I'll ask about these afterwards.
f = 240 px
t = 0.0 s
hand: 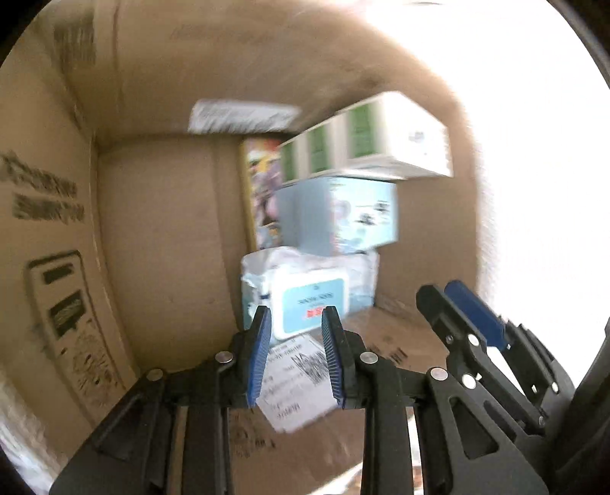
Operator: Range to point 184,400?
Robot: 2.1 inches
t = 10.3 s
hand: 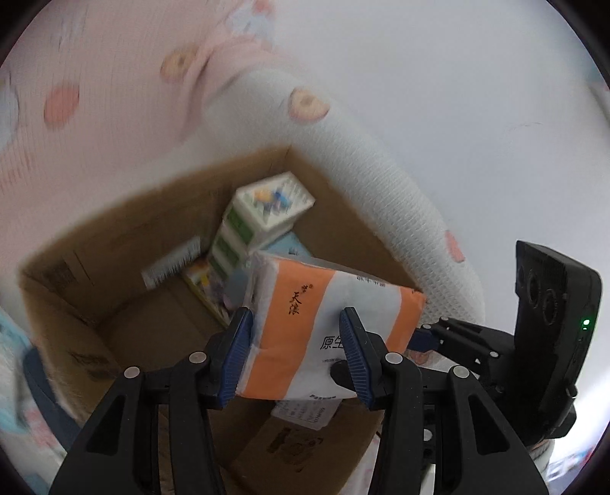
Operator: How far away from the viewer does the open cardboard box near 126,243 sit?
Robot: 5.9 inches
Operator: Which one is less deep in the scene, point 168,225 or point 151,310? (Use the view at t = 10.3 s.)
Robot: Point 168,225
